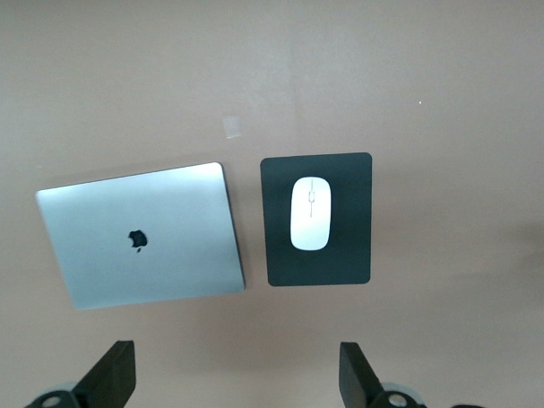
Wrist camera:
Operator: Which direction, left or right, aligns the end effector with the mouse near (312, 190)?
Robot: right
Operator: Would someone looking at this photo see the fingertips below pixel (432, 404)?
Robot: no
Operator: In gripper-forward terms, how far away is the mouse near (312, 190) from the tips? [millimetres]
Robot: 354 mm
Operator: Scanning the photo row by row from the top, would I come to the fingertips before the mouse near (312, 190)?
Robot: no
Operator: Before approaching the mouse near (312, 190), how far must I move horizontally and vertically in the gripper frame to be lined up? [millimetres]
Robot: 86 mm right; 73 mm up
